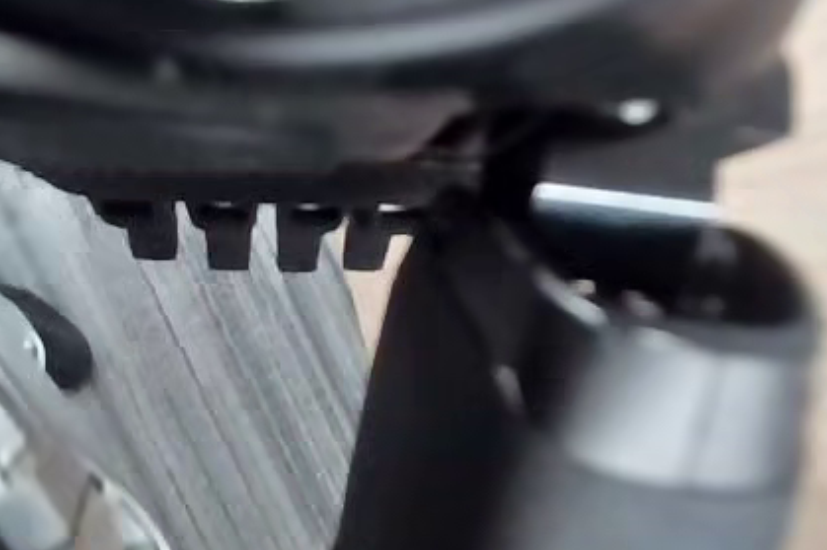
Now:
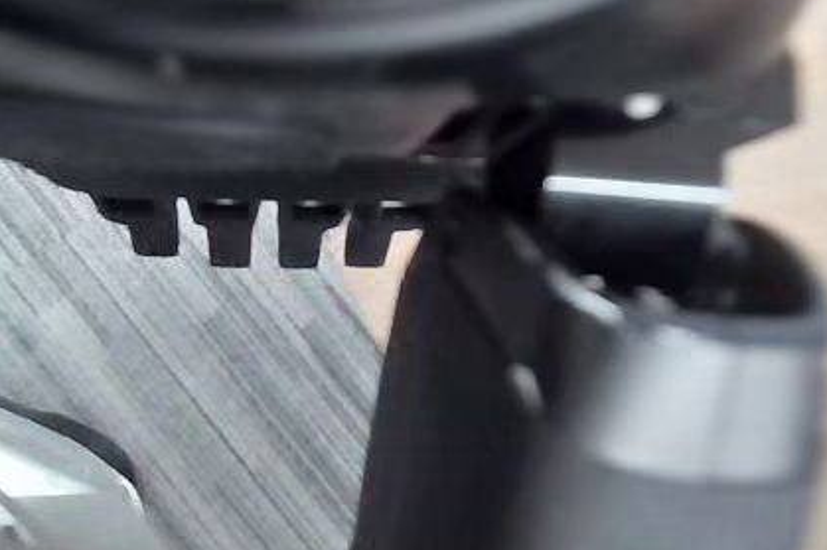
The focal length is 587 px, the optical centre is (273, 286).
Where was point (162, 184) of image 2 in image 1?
on the gripper
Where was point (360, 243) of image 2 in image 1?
on the gripper
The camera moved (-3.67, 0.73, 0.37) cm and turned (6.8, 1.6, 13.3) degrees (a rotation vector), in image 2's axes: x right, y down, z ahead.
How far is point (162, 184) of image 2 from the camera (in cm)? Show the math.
In image 1: it moves with the camera, so can't triangulate
Depth ≈ 8.5 cm
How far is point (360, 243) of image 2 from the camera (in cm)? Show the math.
In image 1: it moves with the camera, so can't triangulate
Depth ≈ 12.8 cm
